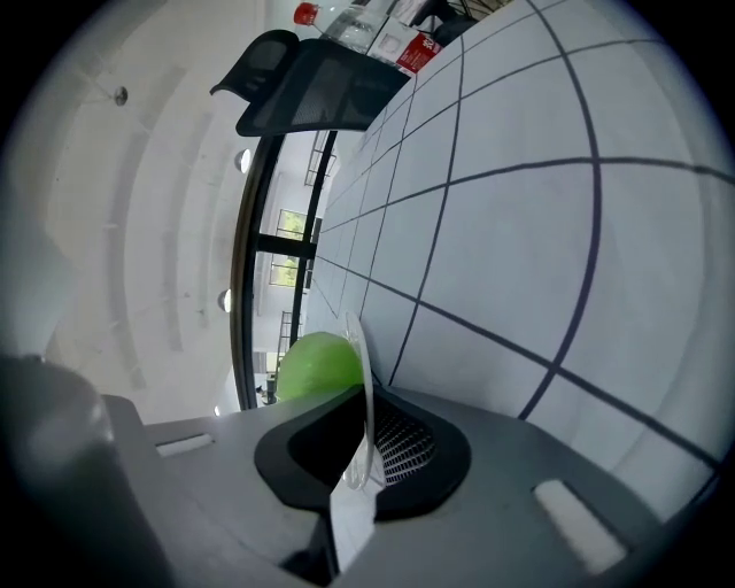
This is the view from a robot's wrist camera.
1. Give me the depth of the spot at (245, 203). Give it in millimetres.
450
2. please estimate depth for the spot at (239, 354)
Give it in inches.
21.2
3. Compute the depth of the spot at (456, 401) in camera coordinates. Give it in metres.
0.066
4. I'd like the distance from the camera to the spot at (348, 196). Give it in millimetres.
265
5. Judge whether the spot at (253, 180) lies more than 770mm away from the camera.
no
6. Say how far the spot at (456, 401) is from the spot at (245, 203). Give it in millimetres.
671
